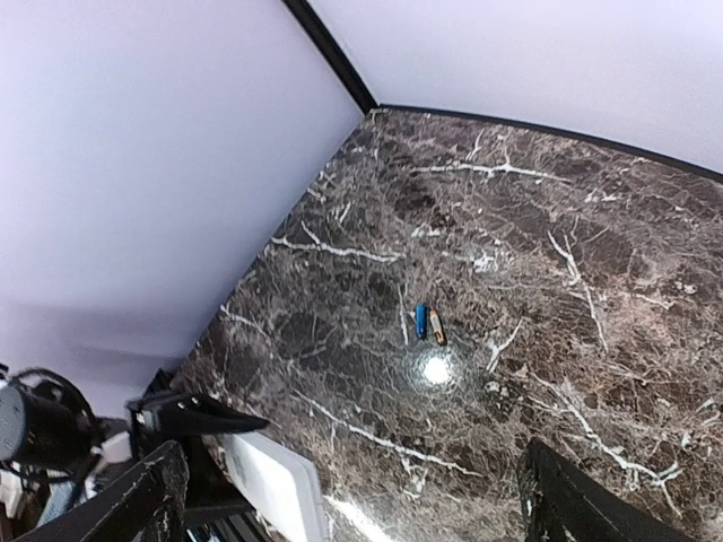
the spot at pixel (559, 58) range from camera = 416 millimeters
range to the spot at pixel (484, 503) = 334 millimeters
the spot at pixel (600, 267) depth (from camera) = 389 millimeters
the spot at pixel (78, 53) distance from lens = 419 millimeters
